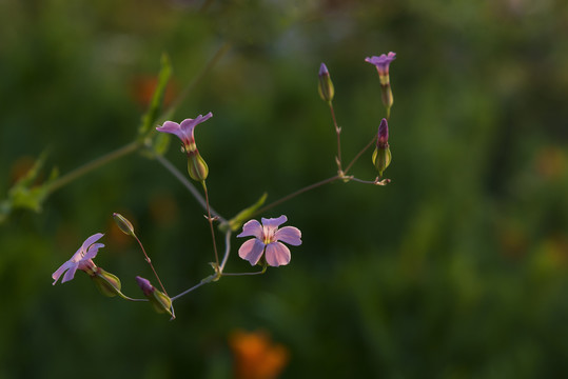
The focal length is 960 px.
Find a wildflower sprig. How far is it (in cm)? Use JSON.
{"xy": [197, 172], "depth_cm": 25.4}
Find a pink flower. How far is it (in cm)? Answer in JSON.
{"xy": [269, 241], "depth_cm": 23.3}
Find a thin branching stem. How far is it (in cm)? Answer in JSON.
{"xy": [296, 194], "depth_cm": 24.5}
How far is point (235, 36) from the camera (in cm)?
35.0
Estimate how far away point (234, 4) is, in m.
0.36
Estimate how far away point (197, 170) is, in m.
0.25
